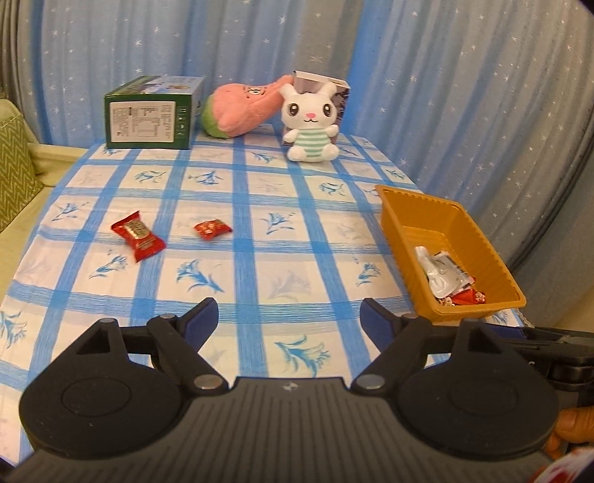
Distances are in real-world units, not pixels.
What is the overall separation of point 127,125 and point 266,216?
1.248 ft

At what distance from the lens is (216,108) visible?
0.588 metres

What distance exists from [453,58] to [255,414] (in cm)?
102.5

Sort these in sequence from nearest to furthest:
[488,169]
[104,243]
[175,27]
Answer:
[104,243] < [175,27] < [488,169]

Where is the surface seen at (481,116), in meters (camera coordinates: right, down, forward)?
(0.715, -0.443, 0.785)

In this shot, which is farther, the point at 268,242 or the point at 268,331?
the point at 268,242

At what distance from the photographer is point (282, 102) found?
61.5 cm

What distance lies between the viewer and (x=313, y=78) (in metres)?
0.589

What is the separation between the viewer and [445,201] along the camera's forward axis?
495 millimetres

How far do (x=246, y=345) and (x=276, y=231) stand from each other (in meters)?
0.195

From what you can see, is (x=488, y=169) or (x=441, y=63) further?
(x=488, y=169)

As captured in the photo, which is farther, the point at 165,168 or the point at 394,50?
the point at 394,50

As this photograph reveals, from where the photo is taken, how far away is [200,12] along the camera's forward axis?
25.80 inches

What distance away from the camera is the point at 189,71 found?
0.782 metres

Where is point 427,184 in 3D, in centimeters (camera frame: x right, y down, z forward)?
(51.0, -18.9, 93.4)

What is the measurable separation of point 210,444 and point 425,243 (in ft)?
1.709

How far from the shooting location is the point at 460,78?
680 mm

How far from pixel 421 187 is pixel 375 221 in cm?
57.1

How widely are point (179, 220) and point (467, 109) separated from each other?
37.03 inches

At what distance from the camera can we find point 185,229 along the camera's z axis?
0.386 m

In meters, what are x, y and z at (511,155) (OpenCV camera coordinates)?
(0.931, -0.335, 0.860)

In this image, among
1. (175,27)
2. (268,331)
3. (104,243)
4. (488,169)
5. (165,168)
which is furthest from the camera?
(488,169)

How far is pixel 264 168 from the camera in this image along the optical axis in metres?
0.564
